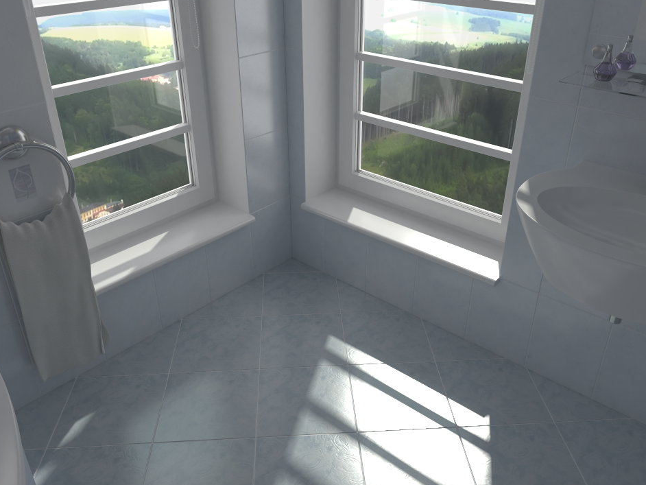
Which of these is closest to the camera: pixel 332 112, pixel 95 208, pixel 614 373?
pixel 614 373

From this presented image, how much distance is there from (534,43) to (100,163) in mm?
1587

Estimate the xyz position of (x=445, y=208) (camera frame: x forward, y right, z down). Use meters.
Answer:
(2.49, 0.50, -0.14)

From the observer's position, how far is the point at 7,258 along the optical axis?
1887mm

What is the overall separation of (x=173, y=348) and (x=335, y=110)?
1.23 metres

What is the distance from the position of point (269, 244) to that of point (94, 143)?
92 centimetres

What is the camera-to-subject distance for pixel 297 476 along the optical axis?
1854 millimetres

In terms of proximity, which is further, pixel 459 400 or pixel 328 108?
pixel 328 108

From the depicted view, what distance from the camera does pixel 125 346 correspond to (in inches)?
93.4

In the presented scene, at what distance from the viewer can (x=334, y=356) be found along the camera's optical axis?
2338mm

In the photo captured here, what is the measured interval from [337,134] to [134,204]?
0.95 metres

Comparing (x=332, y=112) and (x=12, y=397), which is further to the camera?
(x=332, y=112)

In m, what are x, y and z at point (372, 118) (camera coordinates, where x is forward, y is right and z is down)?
(2.58, 0.21, -0.53)

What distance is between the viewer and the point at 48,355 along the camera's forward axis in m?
2.06

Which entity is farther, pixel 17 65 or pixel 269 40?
pixel 269 40

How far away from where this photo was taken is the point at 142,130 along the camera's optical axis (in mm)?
2354

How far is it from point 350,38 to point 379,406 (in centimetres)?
146

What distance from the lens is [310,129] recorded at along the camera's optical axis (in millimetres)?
2625

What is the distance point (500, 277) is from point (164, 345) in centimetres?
131

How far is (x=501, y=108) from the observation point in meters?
2.17

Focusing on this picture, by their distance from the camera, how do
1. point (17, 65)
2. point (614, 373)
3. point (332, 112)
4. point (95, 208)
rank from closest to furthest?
point (17, 65), point (614, 373), point (95, 208), point (332, 112)

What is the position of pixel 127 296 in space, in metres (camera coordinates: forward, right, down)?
(2.30, -0.74, 0.20)

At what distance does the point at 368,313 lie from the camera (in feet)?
8.45
